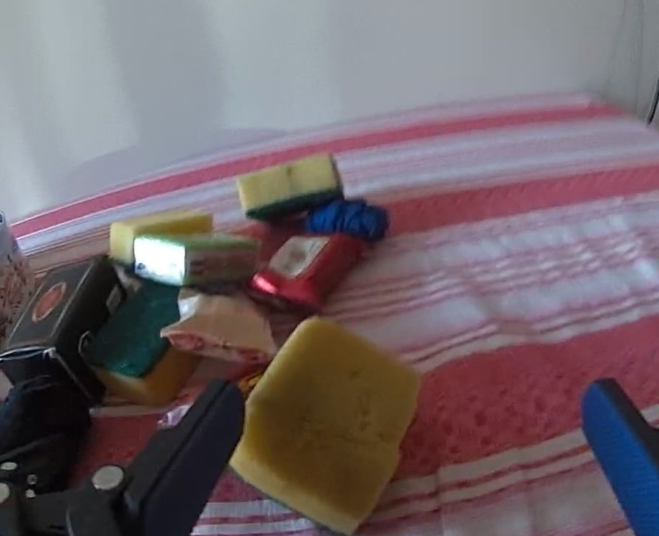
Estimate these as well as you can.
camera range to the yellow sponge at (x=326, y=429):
14.3 centimetres
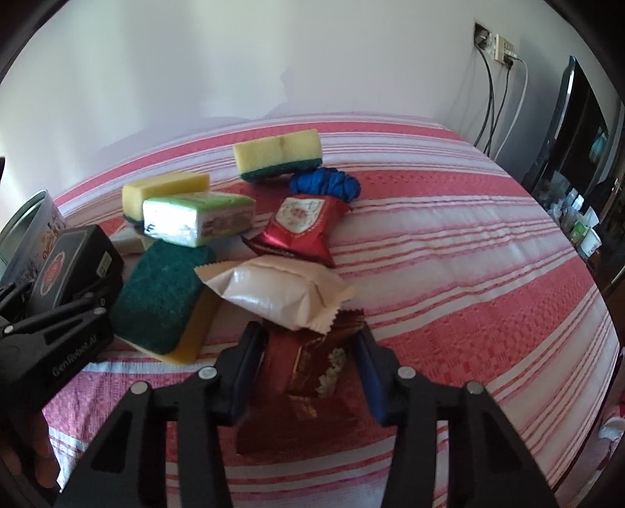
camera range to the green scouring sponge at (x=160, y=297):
10.4 centimetres
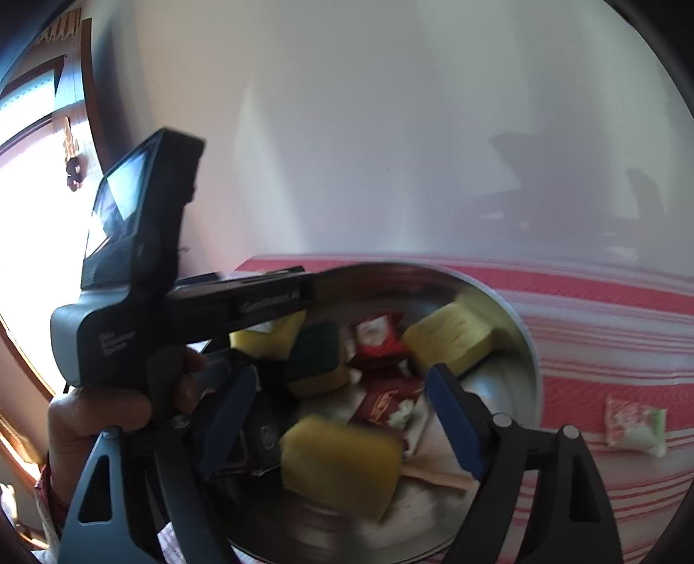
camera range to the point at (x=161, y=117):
43.4 centimetres
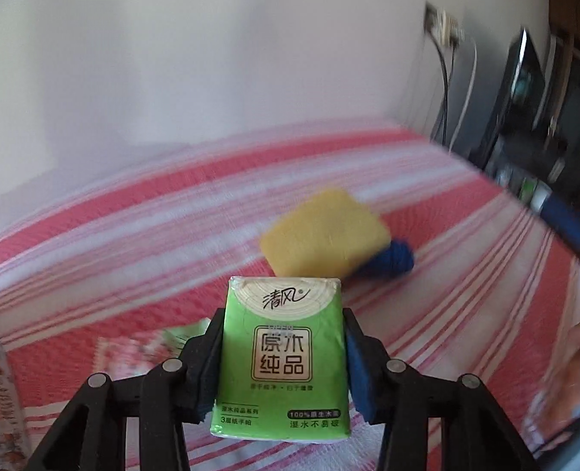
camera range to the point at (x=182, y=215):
20.6 centimetres
